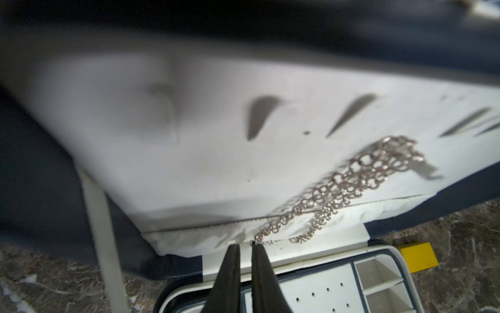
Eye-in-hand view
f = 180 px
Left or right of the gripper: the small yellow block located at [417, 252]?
Right

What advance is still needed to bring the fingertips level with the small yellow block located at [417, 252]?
Approx. 10.1 cm

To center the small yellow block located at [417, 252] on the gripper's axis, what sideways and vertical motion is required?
Right by 24.8 cm, down by 14.7 cm

